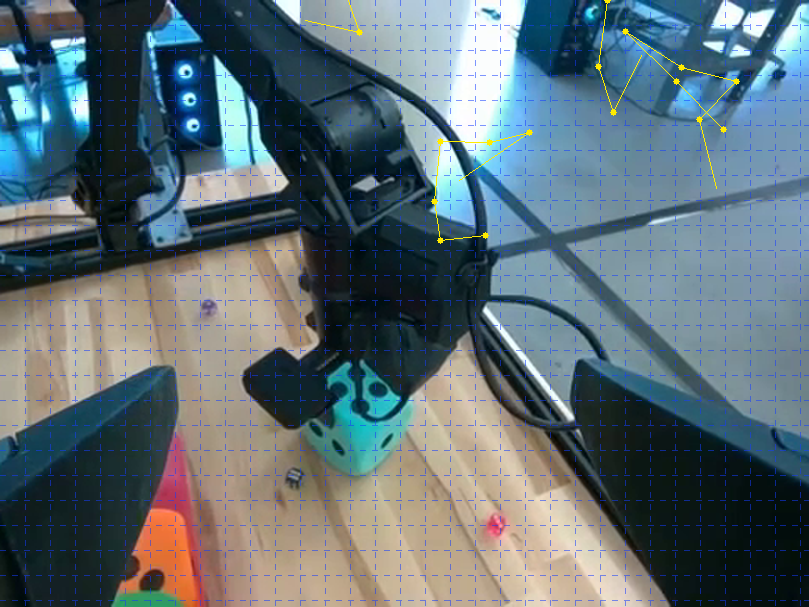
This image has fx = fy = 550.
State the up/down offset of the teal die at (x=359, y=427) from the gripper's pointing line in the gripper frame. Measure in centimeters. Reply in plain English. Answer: Nudge it 20 centimetres down.
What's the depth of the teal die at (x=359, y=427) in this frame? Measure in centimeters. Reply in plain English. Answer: The teal die at (x=359, y=427) sits about 46 centimetres away.
